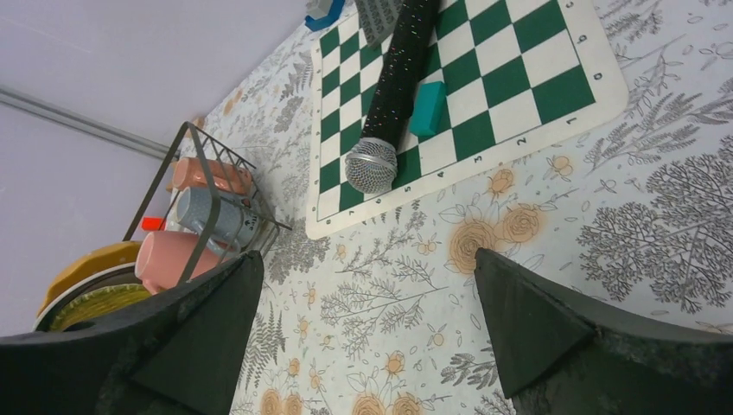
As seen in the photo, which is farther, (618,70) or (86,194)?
(86,194)

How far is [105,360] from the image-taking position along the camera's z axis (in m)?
0.062

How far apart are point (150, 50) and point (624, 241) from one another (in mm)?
790

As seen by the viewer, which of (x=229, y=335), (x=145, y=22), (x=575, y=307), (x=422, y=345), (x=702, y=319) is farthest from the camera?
(x=145, y=22)

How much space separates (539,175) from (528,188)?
0.48 inches

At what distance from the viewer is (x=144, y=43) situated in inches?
26.40

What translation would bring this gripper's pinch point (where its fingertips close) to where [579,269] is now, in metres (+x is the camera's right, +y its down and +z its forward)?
(0.135, 0.019, 0.088)

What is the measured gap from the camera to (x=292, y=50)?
24.98 inches

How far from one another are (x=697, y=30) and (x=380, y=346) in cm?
31.7

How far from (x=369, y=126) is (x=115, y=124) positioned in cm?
79.6

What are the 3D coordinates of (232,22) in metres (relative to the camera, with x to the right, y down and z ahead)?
(-0.237, -0.327, 0.641)

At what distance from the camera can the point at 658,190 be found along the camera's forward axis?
0.220m

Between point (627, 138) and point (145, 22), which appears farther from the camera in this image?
point (145, 22)

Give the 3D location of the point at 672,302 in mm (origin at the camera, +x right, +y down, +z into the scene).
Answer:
(165, 49, 202)

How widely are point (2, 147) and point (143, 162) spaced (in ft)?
0.840

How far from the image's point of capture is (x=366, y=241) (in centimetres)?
37.8

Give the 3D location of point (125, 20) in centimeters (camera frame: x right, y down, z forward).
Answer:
(-41.4, -32.4, 62.5)

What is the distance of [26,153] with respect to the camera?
765mm

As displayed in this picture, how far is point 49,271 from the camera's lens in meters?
0.738

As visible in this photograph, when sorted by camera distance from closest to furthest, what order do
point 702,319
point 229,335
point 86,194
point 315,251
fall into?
1. point 229,335
2. point 702,319
3. point 315,251
4. point 86,194

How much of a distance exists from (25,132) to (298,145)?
2.198 feet

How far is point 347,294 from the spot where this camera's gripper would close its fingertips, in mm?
236

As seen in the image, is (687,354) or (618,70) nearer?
(687,354)

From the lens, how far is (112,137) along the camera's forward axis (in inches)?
34.69

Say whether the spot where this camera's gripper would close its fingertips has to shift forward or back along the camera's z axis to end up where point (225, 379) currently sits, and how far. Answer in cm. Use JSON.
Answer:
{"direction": "back", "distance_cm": 3.8}

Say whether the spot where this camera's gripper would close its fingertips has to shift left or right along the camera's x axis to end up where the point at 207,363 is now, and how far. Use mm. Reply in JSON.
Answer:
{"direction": "left", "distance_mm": 43}

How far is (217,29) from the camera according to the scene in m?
0.652
